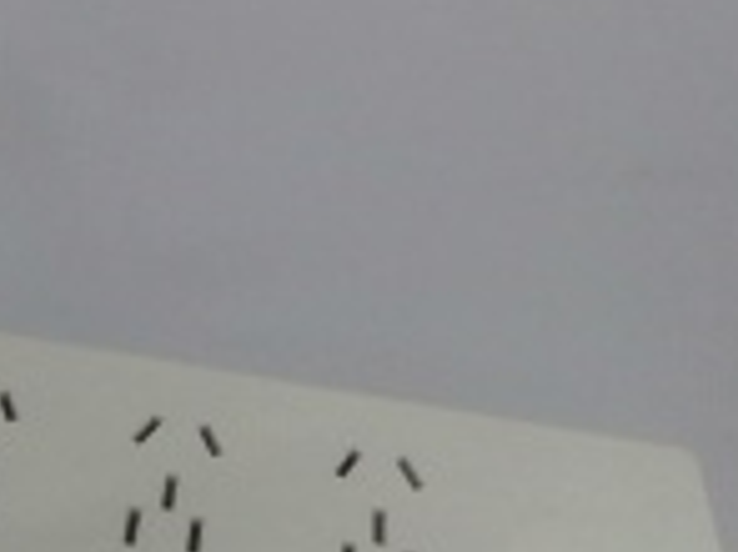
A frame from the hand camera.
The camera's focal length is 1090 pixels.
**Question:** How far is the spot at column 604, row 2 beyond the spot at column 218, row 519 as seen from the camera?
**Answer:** 232mm

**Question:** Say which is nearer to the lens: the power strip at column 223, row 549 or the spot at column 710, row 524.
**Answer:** the power strip at column 223, row 549

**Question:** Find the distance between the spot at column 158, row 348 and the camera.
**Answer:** 282mm

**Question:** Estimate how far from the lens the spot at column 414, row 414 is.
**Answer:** 257mm

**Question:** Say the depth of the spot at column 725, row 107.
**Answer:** 421mm

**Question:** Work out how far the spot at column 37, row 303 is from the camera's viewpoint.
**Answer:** 282mm

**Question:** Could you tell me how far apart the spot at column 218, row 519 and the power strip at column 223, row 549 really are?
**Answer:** 7mm

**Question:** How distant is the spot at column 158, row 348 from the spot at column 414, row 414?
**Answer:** 71mm

